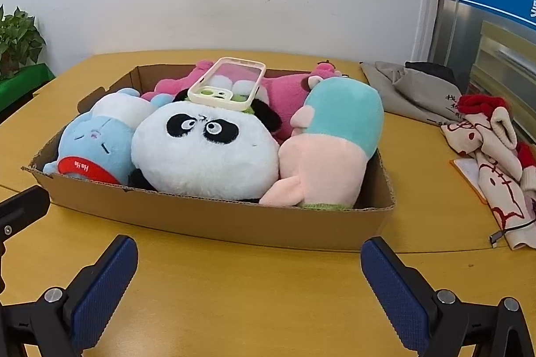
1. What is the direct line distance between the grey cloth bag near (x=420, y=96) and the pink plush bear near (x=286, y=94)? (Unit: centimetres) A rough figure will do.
About 43 cm apart.
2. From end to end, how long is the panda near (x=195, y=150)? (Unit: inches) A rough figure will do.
6 in or so.
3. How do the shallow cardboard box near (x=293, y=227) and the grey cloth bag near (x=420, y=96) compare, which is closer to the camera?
The shallow cardboard box is closer.
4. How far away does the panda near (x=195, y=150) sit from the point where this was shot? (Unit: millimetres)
It's about 242 mm away.
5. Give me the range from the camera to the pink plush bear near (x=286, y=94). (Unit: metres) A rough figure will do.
About 0.38 m from the camera.
